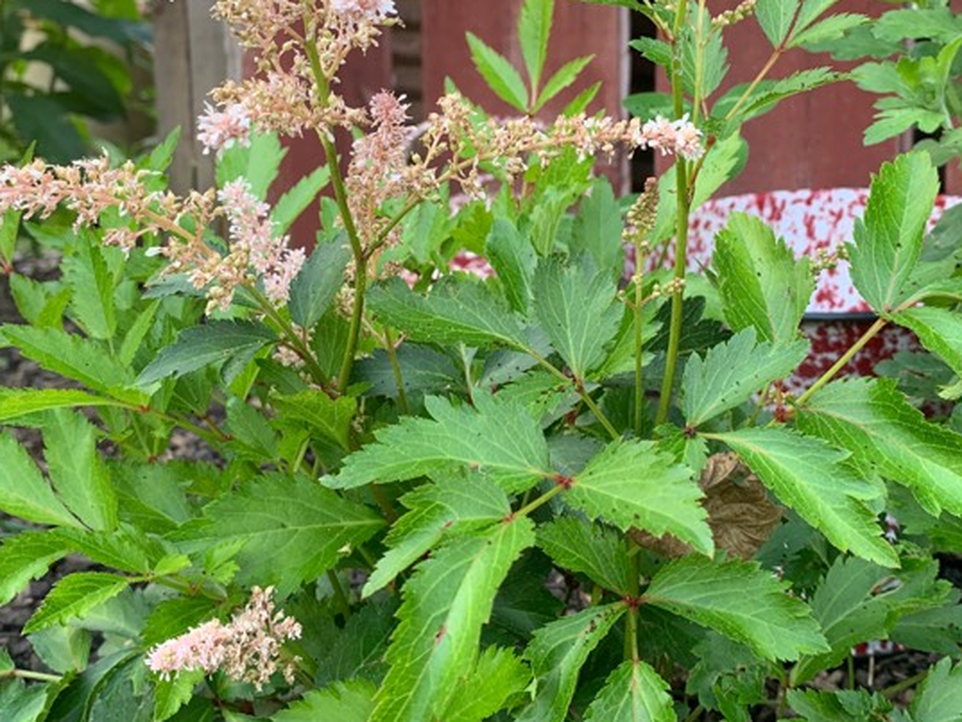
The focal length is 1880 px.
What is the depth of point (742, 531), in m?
0.651
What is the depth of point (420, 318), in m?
0.633
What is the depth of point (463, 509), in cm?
57.7
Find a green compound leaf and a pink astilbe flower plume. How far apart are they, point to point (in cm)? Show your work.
Green compound leaf: pixel (436, 638), depth ≈ 56.3 cm
Pink astilbe flower plume: pixel (233, 645), depth ≈ 61.4 cm
Gap across the image ≈ 7.0 cm
Depth gap = 61.4 - 56.3 = 5.1 cm
Total distance = sqrt(gap across the image^2 + depth gap^2) = sqrt(7.0^2 + 5.1^2) = 8.7 cm
